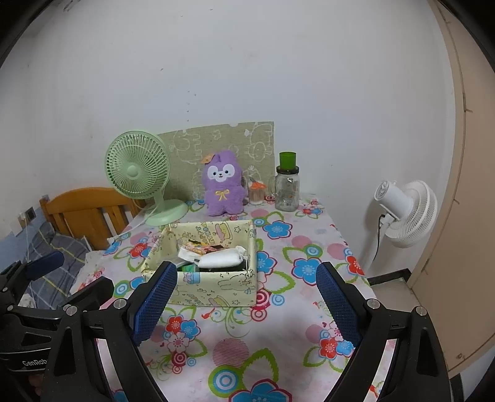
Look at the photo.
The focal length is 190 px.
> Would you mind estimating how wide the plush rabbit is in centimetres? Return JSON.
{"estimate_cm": 12.8}
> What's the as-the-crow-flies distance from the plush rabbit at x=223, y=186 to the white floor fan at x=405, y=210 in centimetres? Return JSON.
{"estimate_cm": 68.5}
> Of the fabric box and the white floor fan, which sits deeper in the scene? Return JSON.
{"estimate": "white floor fan"}
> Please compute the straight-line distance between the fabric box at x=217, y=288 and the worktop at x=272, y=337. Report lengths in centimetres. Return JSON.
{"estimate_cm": 12.6}
